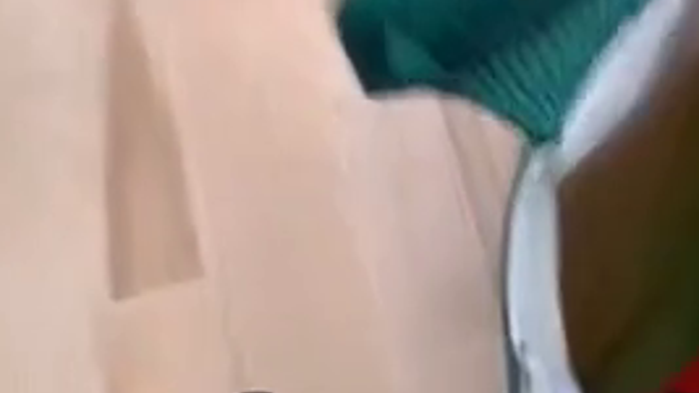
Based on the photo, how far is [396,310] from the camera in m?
0.246

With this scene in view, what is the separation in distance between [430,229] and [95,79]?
5.15 inches

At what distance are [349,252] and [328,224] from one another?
12 millimetres

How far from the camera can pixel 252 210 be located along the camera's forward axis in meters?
0.269

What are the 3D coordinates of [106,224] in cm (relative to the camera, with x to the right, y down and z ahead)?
(-7.9, 1.0, 28.2)

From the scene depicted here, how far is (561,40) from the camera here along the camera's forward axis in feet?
0.343

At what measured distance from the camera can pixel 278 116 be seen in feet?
0.907

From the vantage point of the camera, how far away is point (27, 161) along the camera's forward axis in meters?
0.298

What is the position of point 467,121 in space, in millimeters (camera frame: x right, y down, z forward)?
(36, -22, 259)

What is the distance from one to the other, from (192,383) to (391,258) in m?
0.072

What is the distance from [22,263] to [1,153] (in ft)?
0.138

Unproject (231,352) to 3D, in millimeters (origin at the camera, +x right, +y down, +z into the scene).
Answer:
(-35, 48, 256)

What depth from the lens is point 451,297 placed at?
243mm

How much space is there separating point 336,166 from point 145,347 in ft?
0.269

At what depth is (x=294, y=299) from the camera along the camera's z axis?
25.6cm

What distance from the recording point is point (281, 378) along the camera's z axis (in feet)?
0.817

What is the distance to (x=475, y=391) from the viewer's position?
23.3cm

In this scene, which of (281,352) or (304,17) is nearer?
(281,352)

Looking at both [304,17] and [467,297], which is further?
[304,17]

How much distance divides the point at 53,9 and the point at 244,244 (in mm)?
119
